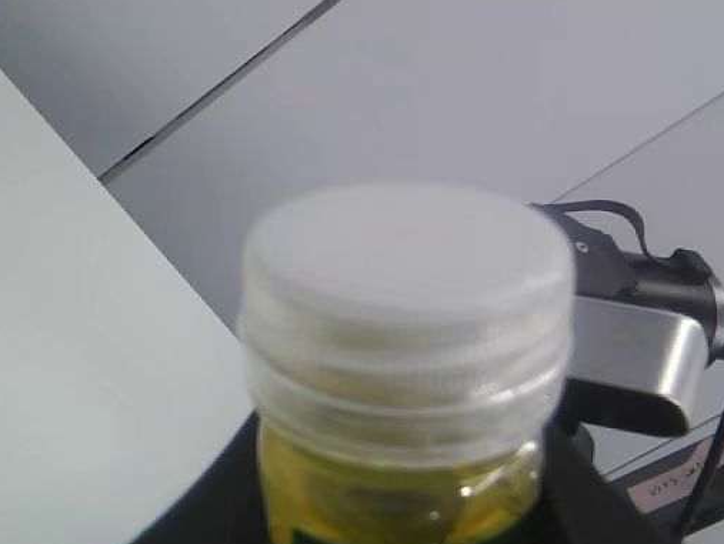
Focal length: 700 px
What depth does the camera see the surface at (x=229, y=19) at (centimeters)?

Around 67.8 cm

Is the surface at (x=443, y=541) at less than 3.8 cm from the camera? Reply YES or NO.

NO

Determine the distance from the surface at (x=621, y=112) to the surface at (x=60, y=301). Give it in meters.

Around 0.546 m

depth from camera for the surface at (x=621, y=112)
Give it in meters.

Around 0.703 m

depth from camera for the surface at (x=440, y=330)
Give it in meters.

Around 0.075 m

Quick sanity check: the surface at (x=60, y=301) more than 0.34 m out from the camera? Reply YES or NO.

YES

